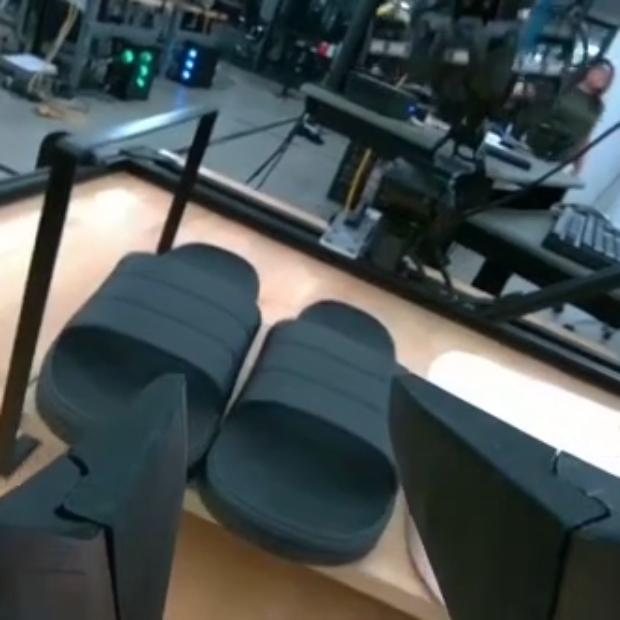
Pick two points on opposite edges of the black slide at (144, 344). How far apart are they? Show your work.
Actual size: about 9.0 cm
Opposite edges: (74, 316), (234, 382)
Size in pixels = sqrt((234 - 74)^2 + (382 - 316)^2) = 173 px
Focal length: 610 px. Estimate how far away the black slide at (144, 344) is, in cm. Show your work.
Distance from the camera = focal length * actual size / size in pixels = 610 * 9.0 / 173 = 31.7 cm
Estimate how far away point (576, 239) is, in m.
1.019
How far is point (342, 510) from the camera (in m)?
0.274
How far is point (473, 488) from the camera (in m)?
0.076
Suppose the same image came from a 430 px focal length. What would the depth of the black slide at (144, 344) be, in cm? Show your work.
Distance from the camera = focal length * actual size / size in pixels = 430 * 9.0 / 173 = 22.4 cm
